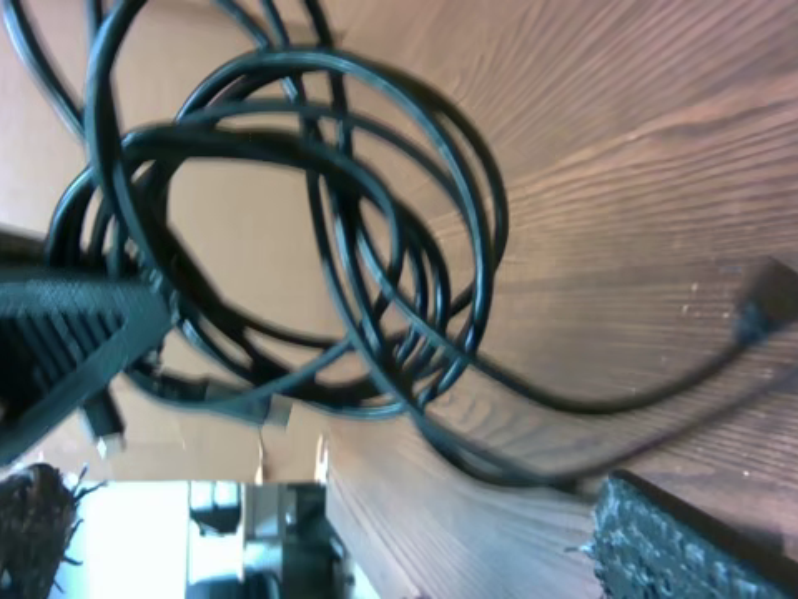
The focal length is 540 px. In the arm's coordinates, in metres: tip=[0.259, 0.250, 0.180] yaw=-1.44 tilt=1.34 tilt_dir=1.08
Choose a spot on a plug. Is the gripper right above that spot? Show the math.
Plug: pixel (780, 293)
Going straight down, the gripper lands: right of the picture
Offset right in the picture: about -0.054 m
Offset up in the picture: about 0.057 m
Picture right, in the arm's axes = (cos(yaw), sin(yaw)) = (cos(-1.44), sin(-1.44)) = (0.130, -0.991)
Picture up, in the arm's axes = (-sin(yaw), cos(yaw)) = (0.991, 0.130)
Move = offset right * picture right + offset up * picture up = -0.054 * (0.130, -0.991) + 0.057 * (0.991, 0.130) = (0.049, 0.061) m
New position = tip + move = (0.259, 0.250) + (0.049, 0.061) = (0.308, 0.311) m
Length of the move = sqrt(0.049^2 + 0.061^2) = 0.078 m
Lined up (within 0.02 m)? 0.078 >= 0.02, so no
